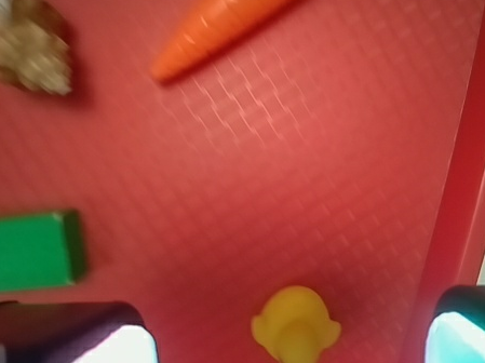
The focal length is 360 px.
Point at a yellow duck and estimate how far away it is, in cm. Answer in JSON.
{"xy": [296, 328], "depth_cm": 14.0}
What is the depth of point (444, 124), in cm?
15.6
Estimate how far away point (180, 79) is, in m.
0.14
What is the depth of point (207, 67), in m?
0.14
